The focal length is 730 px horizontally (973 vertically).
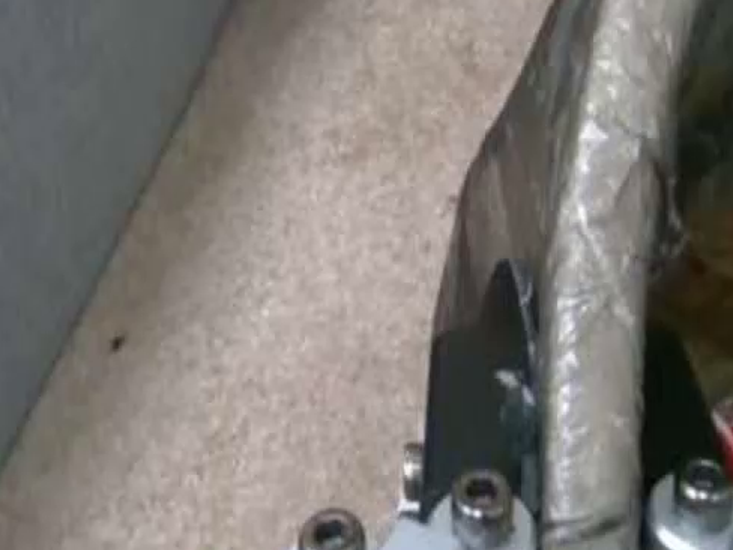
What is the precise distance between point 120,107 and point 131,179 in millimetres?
42

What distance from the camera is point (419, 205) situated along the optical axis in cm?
50.6

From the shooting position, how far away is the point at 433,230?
49.3cm

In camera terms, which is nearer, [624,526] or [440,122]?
[624,526]

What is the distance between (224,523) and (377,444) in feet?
0.305

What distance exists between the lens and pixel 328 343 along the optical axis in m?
0.464

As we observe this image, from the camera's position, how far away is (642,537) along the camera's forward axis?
0.301ft

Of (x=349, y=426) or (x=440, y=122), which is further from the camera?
(x=440, y=122)

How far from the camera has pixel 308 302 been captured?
482 mm

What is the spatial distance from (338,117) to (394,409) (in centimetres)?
20.2

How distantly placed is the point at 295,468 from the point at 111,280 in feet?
0.600

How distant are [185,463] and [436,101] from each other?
0.271m

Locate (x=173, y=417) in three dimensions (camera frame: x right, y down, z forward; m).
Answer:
(-0.118, 0.066, 0.457)

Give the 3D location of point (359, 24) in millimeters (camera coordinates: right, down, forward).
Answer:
(-4, -156, 616)

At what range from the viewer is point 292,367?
18.11 inches

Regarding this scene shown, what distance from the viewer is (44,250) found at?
46.0 centimetres

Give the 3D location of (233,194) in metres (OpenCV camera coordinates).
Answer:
(-0.096, -0.043, 0.543)

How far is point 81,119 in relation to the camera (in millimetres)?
476

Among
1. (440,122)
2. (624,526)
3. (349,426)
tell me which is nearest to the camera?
(624,526)

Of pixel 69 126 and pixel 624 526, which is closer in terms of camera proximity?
pixel 624 526

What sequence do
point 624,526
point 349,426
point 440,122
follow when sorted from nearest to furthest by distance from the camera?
point 624,526 → point 349,426 → point 440,122

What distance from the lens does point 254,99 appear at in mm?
590

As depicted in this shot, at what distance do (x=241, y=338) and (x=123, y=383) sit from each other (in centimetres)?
7.6
